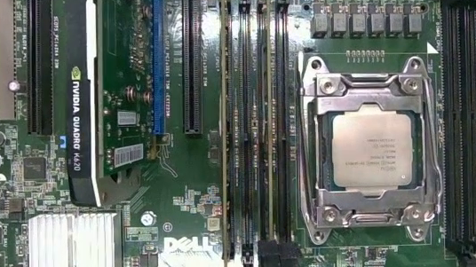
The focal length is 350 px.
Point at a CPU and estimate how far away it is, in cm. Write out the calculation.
Pixel: (372, 139)
Endpoints: (372, 105), (372, 190)
Apparent size = 190 − 105 = 85 px
True size ≈ 4.6 cm
Distance = focal length × true size ÷ apparent size = 350 × 4.6 ÷ 85 = 18.9 cm
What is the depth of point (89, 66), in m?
0.123
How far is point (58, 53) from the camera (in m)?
0.190
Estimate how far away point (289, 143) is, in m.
0.192
